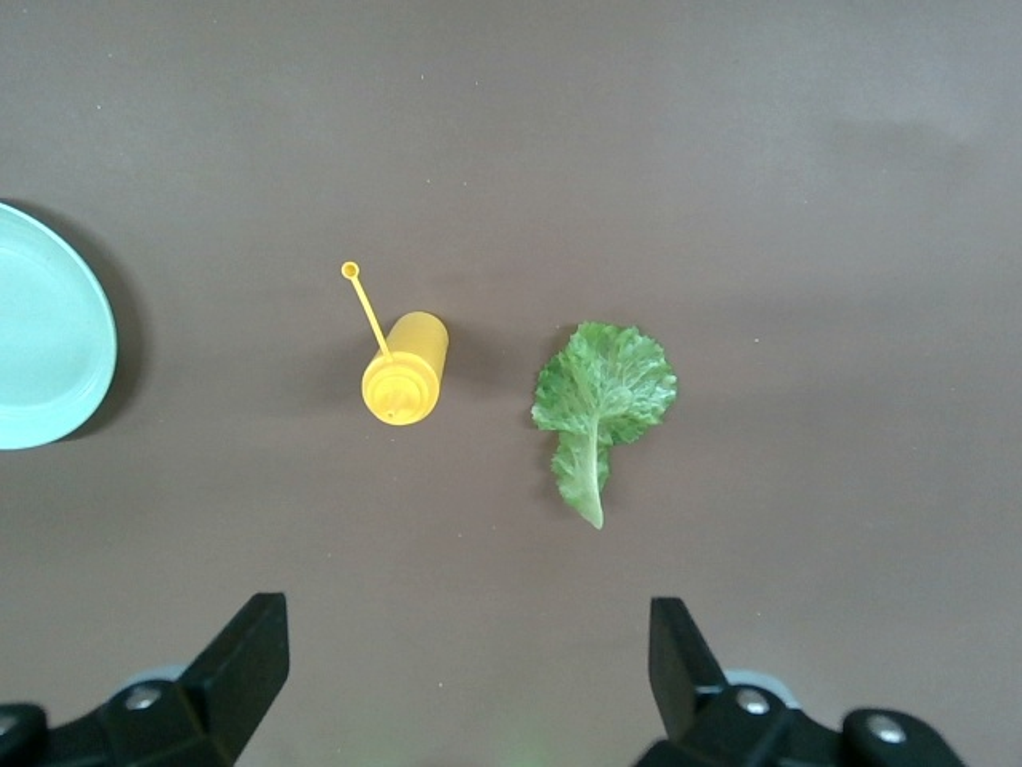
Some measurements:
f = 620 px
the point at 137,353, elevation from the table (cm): 0.0
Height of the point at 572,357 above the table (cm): 2.1
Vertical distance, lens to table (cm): 50.6
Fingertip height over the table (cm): 36.6
